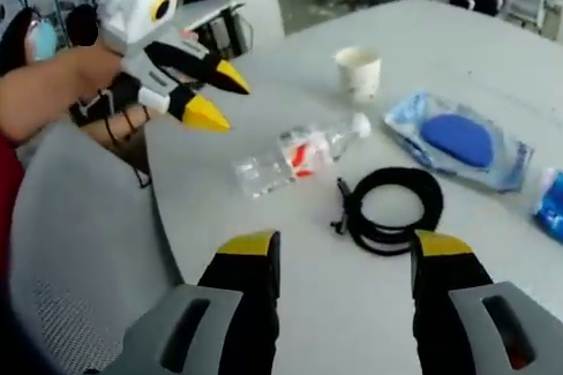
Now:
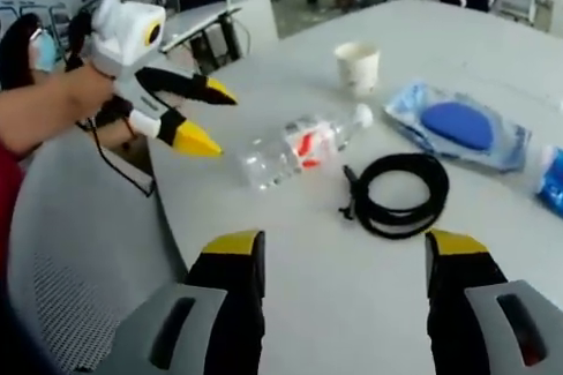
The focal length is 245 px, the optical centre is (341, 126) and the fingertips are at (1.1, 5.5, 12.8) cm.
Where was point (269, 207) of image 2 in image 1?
[262, 215]
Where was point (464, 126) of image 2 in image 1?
[464, 141]
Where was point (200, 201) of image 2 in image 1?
[195, 204]
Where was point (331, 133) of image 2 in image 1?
[326, 143]
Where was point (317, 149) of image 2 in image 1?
[311, 159]
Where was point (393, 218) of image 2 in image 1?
[385, 235]
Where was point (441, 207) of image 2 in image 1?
[435, 225]
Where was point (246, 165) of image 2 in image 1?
[240, 173]
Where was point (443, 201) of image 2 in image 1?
[437, 219]
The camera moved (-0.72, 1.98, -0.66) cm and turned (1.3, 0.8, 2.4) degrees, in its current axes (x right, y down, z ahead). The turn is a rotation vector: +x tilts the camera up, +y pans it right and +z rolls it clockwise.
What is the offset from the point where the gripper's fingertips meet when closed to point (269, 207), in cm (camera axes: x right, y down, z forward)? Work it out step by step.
Match in image 1: (262, 215)
Lens distortion: too large to triangulate
Estimated depth: about 26.1 cm
Right of the camera: about -8.3 cm
Down from the camera: about 9.2 cm
Offset = (right, down, depth) - fingertips = (-8.3, 9.2, 26.1) - (1.1, 5.5, 12.8) = (-9.4, 3.7, 13.3) cm
If I closed now, would that point be between the fingertips? no
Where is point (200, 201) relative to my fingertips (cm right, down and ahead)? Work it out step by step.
Match in image 1: (195, 204)
Lens distortion: too large to triangulate
Estimated depth: about 27.1 cm
Right of the camera: about -18.5 cm
Down from the camera: about 9.7 cm
Offset = (right, down, depth) - fingertips = (-18.5, 9.7, 27.1) - (1.1, 5.5, 12.8) = (-19.6, 4.2, 14.3) cm
If I closed now, would that point be between the fingertips? no
